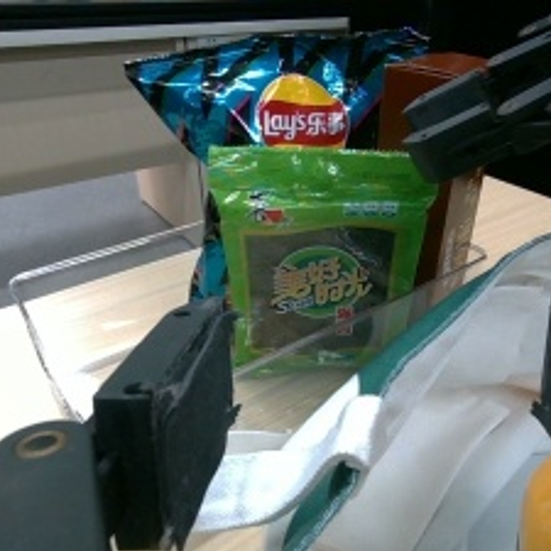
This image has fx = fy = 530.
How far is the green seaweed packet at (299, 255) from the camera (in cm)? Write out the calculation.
Physical size ≈ 10.1 cm
Edge pixels: (228, 255), (417, 255)
Apparent size = 417 − 228 = 189 px
Depth = focal length × physical size / apparent size = 530 × 10.1 / 189 = 28.3 cm
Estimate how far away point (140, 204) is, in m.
2.103
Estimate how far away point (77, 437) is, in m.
0.065
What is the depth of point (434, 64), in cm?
27.7
